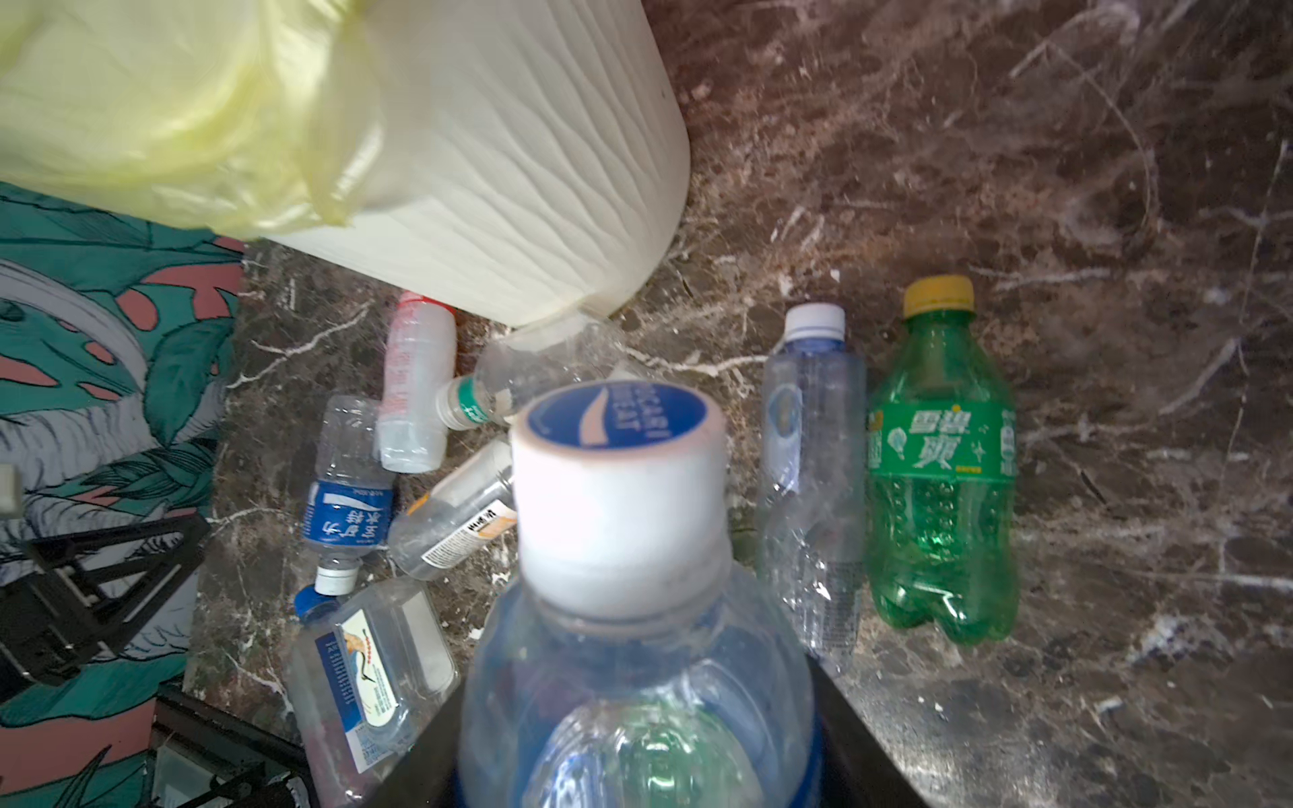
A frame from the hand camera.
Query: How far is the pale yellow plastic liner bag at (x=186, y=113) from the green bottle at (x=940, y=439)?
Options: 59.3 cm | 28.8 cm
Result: 28.8 cm
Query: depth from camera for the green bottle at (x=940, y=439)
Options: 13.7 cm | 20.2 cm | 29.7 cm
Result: 20.2 cm
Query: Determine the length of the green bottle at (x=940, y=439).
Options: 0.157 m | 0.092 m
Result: 0.157 m
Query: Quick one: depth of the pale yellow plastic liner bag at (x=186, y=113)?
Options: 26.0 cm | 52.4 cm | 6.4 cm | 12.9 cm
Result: 12.9 cm
